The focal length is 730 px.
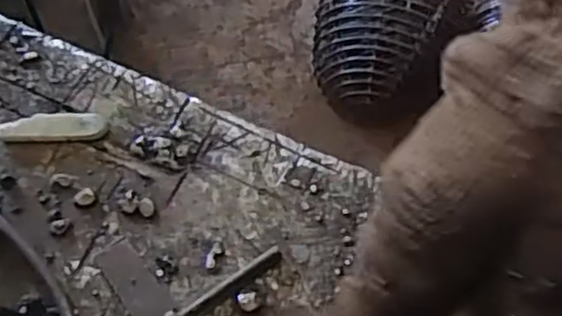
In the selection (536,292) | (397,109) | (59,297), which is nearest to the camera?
(536,292)

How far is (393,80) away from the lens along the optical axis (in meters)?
1.311

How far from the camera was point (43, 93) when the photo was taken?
0.347 m

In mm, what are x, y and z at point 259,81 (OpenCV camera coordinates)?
(-41, -147, 1416)

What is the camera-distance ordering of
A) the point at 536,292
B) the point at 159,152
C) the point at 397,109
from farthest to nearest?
the point at 397,109 > the point at 159,152 > the point at 536,292

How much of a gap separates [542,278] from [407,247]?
0.039 m

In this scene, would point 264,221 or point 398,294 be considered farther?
point 264,221

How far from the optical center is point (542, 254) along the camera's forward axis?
0.203 m

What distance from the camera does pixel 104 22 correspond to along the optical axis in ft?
4.693

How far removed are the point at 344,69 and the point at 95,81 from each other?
1020 mm

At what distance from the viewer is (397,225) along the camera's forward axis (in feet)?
0.728

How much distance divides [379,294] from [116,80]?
0.179 meters

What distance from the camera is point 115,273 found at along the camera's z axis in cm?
30.3

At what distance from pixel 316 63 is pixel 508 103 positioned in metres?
1.186

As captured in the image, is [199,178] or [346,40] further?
[346,40]

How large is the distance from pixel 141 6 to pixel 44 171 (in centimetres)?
121.0

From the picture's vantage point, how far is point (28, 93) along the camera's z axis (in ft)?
1.139

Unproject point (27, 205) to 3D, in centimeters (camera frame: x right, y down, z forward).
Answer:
(-11.2, 2.1, 32.3)

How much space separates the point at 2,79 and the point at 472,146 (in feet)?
0.778

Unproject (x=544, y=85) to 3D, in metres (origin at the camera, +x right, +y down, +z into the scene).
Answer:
(0.074, -0.020, 0.204)

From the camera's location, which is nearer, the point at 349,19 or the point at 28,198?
the point at 28,198

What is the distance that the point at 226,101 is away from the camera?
4.580 ft

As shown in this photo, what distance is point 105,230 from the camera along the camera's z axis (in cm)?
31.5
